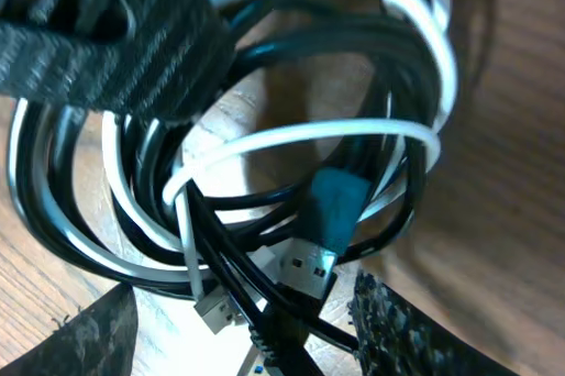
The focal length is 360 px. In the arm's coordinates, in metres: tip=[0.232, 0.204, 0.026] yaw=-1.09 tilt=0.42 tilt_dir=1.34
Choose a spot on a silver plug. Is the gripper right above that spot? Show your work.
Silver plug: at (299, 266)
Spot straight below the gripper: (235, 317)
Gap right in the image ≈ 0.015 m
Gap up in the image ≈ 0.014 m
Image right, in the arm's axes = (cos(yaw), sin(yaw)) = (cos(-1.09), sin(-1.09)) = (0.462, -0.887)
Image up, in the arm's axes = (-sin(yaw), cos(yaw)) = (0.887, 0.462)
Move = gap right × image right + gap up × image up = 0.015 × (0.462, -0.887) + 0.014 × (0.887, 0.462) = (0.019, -0.007) m
New position = tip + move = (0.232, 0.204) + (0.019, -0.007) = (0.251, 0.197) m
Distance to move = √(0.019² + (-0.007)²) = 0.02025 m
Lined up (within 0.02 m)? 0.02025 ≥ 0.02, so no
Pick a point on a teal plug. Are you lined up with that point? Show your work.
Teal plug: at (336, 201)
Spot straight below the gripper: (235, 317)
Gap right in the image ≈ 0.024 m
Gap up in the image ≈ 0.031 m
Image right, in the arm's axes = (cos(yaw), sin(yaw)) = (cos(-1.09), sin(-1.09)) = (0.462, -0.887)
Image up, in the arm's axes = (-sin(yaw), cos(yaw)) = (0.887, 0.462)
Move = gap right × image right + gap up × image up = 0.024 × (0.462, -0.887) + 0.031 × (0.887, 0.462) = (0.039, -0.007) m
New position = tip + move = (0.232, 0.204) + (0.039, -0.007) = (0.271, 0.197) m
Distance to move = √(0.039² + (-0.007)²) = 0.040 m
Lined up (within 0.02 m)? 0.040 ≥ 0.02, so no
